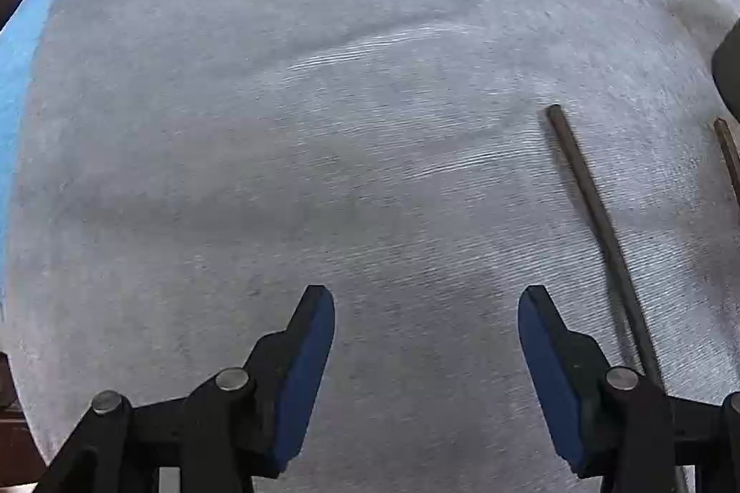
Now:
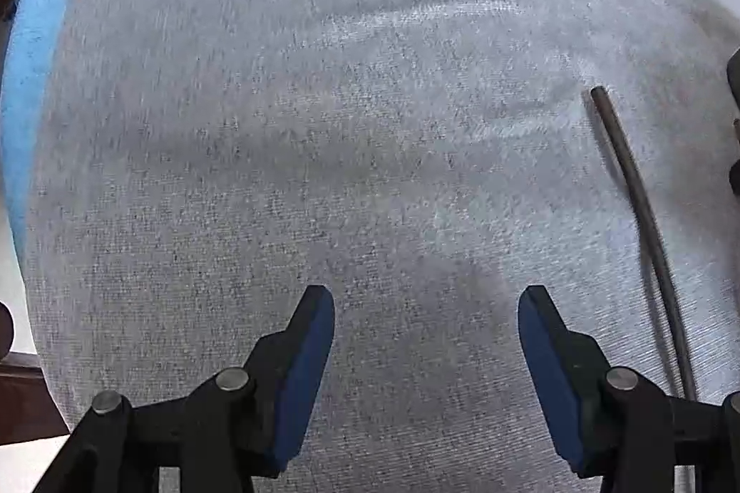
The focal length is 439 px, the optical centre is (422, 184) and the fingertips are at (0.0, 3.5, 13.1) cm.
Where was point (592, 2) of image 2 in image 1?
[551, 9]
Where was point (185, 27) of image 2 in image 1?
[135, 85]
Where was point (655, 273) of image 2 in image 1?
[624, 308]
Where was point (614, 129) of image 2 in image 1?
[573, 152]
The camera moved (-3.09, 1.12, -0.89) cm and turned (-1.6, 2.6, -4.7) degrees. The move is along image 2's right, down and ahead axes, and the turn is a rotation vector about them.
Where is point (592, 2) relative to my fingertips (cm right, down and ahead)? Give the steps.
Same point in image 1: (551, 9)
Lens distortion: too large to triangulate
Depth ≈ 22.6 cm
Right of the camera ≈ 9.9 cm
Down from the camera ≈ -10.6 cm
From the fingertips = (right, down, depth) − fingertips = (9.9, -10.6, 22.6) − (0.0, 3.5, 13.1) = (9.9, -14.1, 9.5) cm
Between the fingers? no
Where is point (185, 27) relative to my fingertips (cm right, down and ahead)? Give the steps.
Same point in image 1: (135, 85)
Lens distortion: too large to triangulate
Depth ≈ 17.7 cm
Right of the camera ≈ -11.3 cm
Down from the camera ≈ -7.5 cm
From the fingertips = (right, down, depth) − fingertips = (-11.3, -7.5, 17.7) − (0.0, 3.5, 13.1) = (-11.3, -11.0, 4.6) cm
Between the fingers? no
